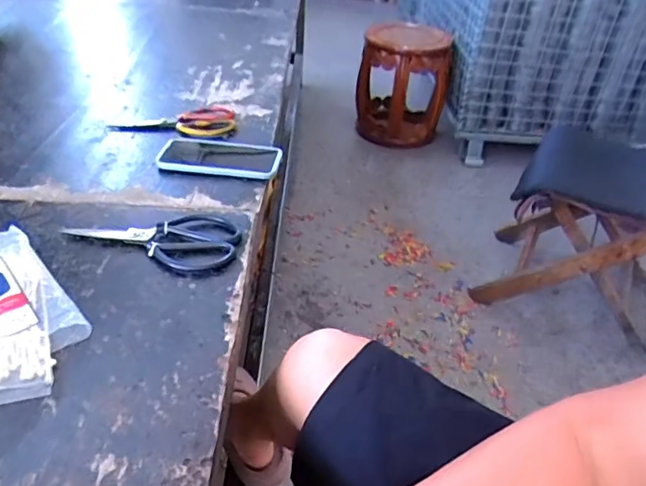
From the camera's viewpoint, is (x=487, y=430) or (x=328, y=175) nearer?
(x=487, y=430)

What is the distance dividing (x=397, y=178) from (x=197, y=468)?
1.445 metres

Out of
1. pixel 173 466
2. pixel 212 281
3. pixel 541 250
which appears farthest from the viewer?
pixel 541 250

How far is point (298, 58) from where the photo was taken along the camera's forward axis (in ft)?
6.482

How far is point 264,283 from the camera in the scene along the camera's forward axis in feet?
3.762

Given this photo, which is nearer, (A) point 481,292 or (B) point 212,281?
(B) point 212,281

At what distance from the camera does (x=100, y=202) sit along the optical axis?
650mm

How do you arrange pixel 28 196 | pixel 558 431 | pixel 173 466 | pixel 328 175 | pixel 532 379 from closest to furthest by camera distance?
pixel 558 431
pixel 173 466
pixel 28 196
pixel 532 379
pixel 328 175

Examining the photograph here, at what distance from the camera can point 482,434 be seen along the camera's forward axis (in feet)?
1.428

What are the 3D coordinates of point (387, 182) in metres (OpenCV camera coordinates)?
(0.214, -0.200, 1.721)

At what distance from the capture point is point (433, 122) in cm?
196.3

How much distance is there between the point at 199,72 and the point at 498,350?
0.907 m

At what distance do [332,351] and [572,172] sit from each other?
918 millimetres

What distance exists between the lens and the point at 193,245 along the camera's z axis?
0.588 metres

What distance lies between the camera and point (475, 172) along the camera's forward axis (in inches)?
70.11

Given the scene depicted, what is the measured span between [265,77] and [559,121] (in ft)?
3.812

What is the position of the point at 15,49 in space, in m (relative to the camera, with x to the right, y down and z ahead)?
(-0.655, -0.413, 1.110)

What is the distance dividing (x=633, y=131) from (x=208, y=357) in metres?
1.759

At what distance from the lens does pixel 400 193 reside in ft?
5.480

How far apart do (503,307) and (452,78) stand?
0.885m

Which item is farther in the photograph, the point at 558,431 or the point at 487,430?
the point at 487,430

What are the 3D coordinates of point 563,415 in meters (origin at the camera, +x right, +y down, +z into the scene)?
(0.169, 0.120, 0.365)

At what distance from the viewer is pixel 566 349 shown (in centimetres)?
128.5
